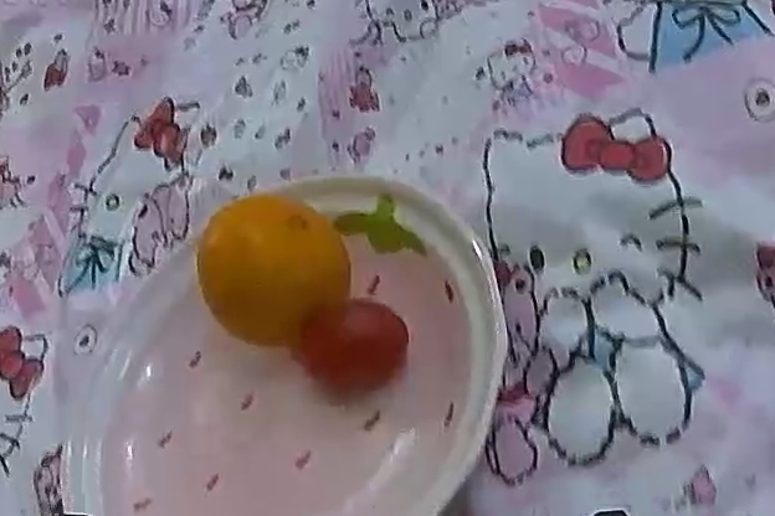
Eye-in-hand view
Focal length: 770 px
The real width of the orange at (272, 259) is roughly 5.8cm.
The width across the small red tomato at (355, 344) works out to 3.9cm.
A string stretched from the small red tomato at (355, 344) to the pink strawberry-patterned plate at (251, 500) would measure 7.4cm.
